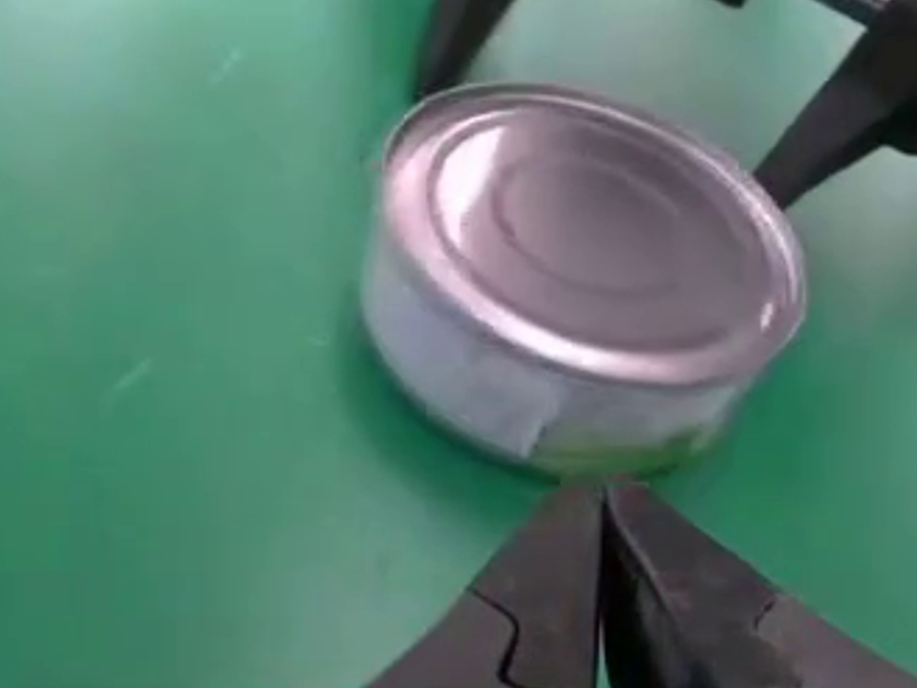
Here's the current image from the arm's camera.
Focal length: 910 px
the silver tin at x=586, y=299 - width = 73 millimeters.
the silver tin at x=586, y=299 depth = 157 millimeters.
